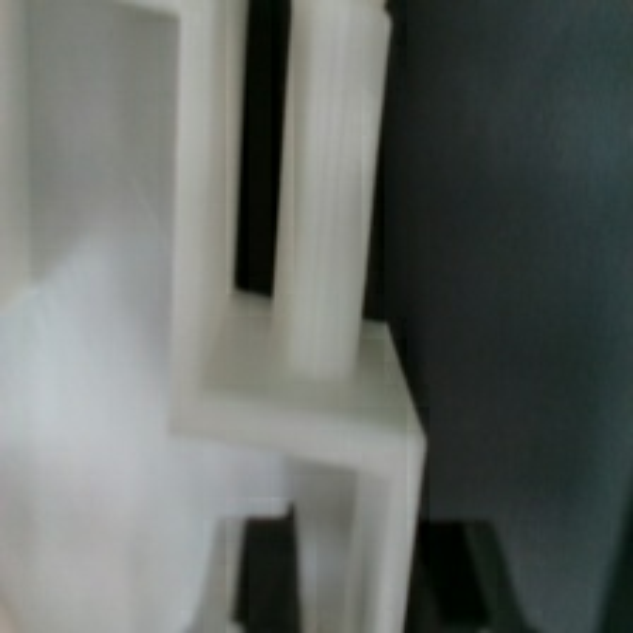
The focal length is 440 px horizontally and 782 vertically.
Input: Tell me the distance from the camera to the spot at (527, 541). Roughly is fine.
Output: 0.10m
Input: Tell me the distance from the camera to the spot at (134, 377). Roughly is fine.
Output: 0.09m
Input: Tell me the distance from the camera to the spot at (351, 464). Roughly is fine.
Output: 0.06m
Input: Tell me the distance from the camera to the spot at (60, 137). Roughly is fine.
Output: 0.08m
